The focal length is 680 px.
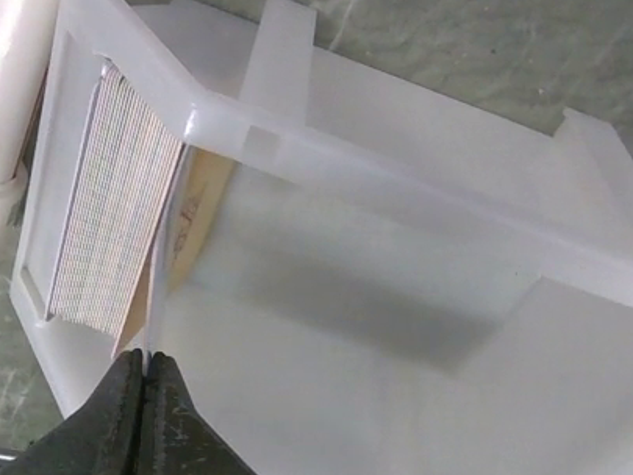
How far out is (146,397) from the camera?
0.351 ft

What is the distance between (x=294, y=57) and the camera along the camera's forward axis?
0.17 meters

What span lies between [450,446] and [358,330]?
0.05m

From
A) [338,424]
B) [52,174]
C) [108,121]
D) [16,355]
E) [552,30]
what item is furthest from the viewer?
[16,355]

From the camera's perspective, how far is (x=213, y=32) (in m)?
0.18

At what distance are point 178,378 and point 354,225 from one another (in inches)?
5.12

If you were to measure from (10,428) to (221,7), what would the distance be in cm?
24.3

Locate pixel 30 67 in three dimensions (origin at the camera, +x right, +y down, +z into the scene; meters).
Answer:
(-0.080, -0.048, 0.182)

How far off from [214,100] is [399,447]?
158mm

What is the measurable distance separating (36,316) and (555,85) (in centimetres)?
17.0

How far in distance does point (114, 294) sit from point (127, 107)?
56 millimetres

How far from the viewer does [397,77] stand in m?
0.21

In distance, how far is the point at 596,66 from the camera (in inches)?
8.25

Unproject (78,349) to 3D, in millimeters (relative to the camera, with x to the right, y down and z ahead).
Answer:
(-74, 35, 199)

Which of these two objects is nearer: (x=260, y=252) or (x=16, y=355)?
(x=260, y=252)

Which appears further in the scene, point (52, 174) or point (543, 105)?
point (543, 105)

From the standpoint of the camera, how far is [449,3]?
0.651 ft

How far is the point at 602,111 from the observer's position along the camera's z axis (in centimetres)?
21.7

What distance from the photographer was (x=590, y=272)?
15.0 cm

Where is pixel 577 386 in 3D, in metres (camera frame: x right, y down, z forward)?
(0.074, 0.044, 0.211)

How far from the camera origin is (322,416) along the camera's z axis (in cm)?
23.7

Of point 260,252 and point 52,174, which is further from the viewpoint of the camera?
point 260,252

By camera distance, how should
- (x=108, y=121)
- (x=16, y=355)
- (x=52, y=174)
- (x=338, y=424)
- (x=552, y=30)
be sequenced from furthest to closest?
(x=16, y=355) > (x=338, y=424) > (x=552, y=30) > (x=52, y=174) > (x=108, y=121)
